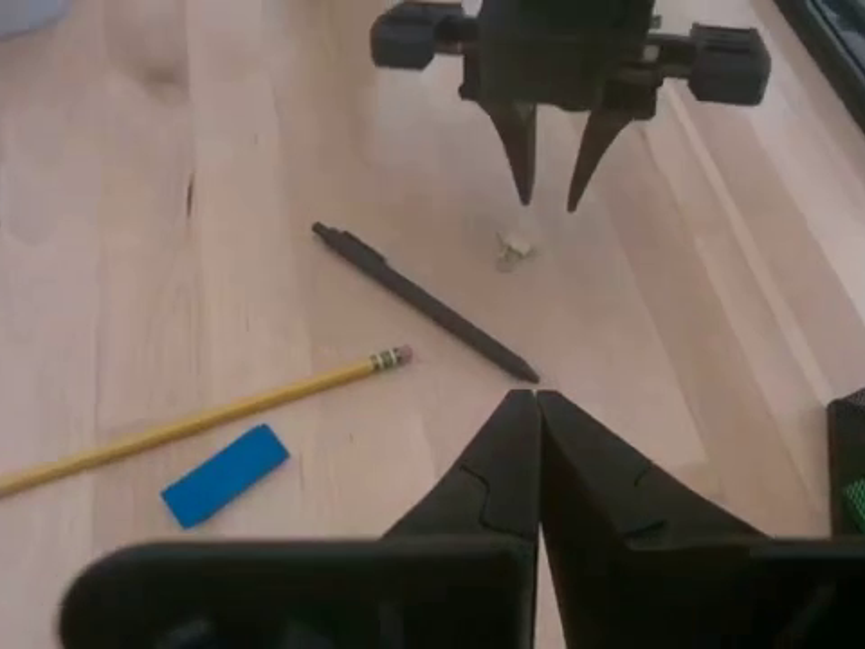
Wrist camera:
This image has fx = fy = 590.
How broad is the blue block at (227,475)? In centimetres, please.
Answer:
2.0
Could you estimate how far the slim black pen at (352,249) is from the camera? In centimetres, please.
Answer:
31.4
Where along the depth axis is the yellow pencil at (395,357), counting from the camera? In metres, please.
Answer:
0.291
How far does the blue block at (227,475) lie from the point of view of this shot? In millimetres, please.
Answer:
251
